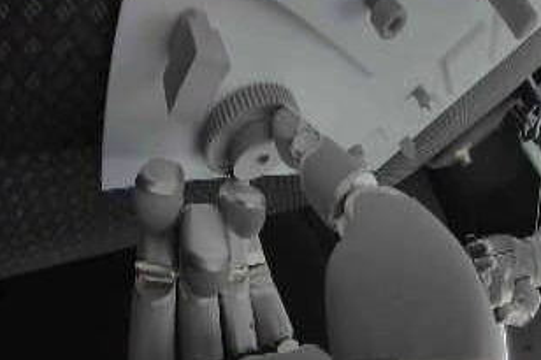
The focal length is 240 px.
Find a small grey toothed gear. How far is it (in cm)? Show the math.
Position in the image: (248, 106)
Endpoints: (204, 153), (283, 87)
Span in the image = sqrt((283 - 204)^2 + (153 - 87)^2) = 103 px
Physical span ≈ 4.9 cm
Distance from the camera = focal length * physical span / span in the image = 240 * 4.9 / 103 = 11.4 cm
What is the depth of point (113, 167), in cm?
9.9
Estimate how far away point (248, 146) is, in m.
0.114
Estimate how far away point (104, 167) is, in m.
0.094
